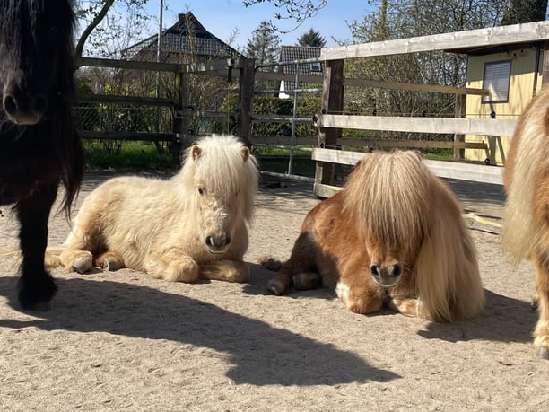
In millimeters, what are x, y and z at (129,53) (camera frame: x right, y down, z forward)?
(-4192, -4413, 16235)

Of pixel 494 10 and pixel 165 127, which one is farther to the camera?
pixel 494 10

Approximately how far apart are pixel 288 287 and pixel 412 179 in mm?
1530

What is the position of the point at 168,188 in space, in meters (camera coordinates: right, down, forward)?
(-1.05, -0.17, 5.56)

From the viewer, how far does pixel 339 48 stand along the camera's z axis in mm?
9212

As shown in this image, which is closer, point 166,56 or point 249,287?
point 249,287

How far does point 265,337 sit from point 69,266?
231cm

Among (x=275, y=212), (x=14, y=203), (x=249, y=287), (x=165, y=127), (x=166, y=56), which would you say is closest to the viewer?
(x=14, y=203)

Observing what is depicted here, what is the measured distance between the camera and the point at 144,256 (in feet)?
17.0

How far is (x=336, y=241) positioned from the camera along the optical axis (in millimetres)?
4787

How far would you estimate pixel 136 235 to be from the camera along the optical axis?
5232mm

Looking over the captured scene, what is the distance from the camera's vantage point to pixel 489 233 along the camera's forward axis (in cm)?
742

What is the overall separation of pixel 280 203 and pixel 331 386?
21.5ft

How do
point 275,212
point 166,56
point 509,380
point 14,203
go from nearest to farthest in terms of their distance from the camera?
point 509,380
point 14,203
point 275,212
point 166,56

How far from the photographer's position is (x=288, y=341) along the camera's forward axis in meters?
3.53

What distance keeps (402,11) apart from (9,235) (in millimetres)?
15295

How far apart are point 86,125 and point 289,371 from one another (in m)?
11.3

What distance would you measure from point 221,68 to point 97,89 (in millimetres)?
4674

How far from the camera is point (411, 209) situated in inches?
143

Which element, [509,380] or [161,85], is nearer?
[509,380]

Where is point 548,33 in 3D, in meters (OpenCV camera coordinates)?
(2.71, -1.70, 5.74)

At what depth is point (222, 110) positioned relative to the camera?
14004 millimetres

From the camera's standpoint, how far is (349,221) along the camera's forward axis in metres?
4.71
